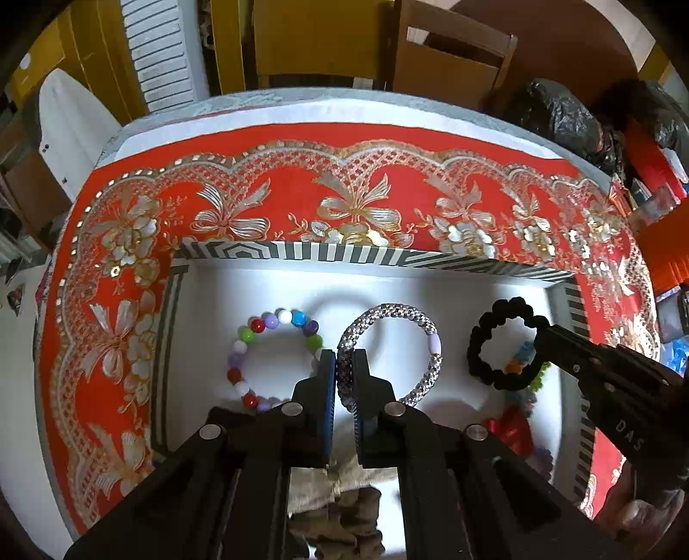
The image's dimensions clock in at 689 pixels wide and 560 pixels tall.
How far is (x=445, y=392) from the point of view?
166 millimetres

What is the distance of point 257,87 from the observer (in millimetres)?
621

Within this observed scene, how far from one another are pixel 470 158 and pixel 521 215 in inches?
3.71

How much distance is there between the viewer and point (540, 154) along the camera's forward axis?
1.066 feet

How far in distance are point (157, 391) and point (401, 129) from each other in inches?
13.63

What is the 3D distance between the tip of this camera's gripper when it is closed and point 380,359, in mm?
47

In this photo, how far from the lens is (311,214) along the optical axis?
20.8 cm

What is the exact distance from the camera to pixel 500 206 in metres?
0.25

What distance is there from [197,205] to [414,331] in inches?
8.14

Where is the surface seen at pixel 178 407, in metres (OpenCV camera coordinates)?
(-0.108, 0.076, 0.134)

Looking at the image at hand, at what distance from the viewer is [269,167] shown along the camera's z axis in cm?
22.3

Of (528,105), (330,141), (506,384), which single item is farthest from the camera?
(528,105)

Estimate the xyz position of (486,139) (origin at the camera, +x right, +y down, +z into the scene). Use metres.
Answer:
(0.207, -0.219, 0.302)

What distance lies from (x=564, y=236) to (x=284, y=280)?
0.34 metres

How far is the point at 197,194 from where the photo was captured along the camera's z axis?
0.666 feet

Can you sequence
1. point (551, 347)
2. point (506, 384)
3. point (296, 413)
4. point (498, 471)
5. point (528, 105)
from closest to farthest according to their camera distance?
point (498, 471)
point (296, 413)
point (551, 347)
point (506, 384)
point (528, 105)

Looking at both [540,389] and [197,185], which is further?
[197,185]

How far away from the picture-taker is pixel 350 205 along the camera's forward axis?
8.51 inches

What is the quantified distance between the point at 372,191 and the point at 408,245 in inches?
2.39

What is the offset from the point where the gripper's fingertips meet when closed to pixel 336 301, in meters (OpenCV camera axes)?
(-0.005, -0.026, 0.049)

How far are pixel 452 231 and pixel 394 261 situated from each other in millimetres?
88

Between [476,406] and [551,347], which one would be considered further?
[476,406]

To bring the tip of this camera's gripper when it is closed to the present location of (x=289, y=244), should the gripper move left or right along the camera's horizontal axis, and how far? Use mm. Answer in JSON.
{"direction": "left", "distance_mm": 33}

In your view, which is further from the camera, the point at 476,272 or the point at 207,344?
the point at 476,272

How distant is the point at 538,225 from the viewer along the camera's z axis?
25.0 centimetres

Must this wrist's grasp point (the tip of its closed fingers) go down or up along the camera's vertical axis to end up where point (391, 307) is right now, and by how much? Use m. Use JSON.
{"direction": "up", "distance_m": 0.026}

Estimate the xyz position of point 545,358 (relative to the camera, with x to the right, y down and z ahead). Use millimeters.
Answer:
(133, 46, 134)
